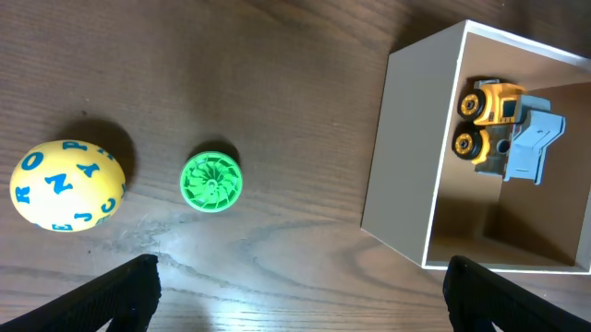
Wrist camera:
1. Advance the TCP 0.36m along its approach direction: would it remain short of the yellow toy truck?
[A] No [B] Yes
[A]
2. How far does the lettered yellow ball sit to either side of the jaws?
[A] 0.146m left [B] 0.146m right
[A]
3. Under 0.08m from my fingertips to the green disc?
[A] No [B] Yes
[A]
